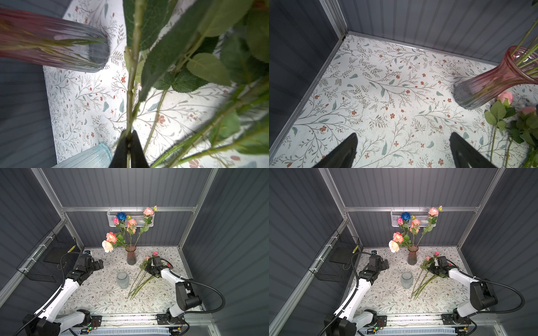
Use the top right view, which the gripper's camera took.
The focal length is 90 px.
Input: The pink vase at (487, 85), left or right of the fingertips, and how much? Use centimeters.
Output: 24.7 centimeters to the right
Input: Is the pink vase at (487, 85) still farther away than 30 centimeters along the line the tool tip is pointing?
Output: no
